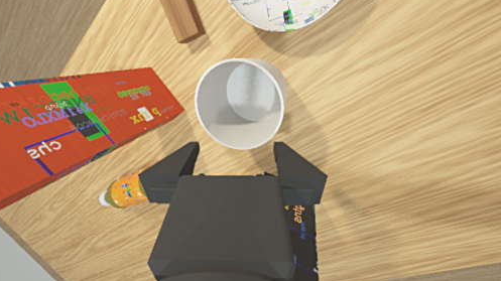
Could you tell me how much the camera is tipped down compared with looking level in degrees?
Roughly 62 deg.
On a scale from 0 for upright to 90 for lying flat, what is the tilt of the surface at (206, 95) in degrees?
Roughly 2 deg.
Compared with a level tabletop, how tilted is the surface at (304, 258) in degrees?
Roughly 90 deg.
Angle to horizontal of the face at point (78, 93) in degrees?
Roughly 90 deg.
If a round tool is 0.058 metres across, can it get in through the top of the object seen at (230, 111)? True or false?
True.
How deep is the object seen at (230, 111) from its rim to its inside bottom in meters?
Roughly 0.078 metres.
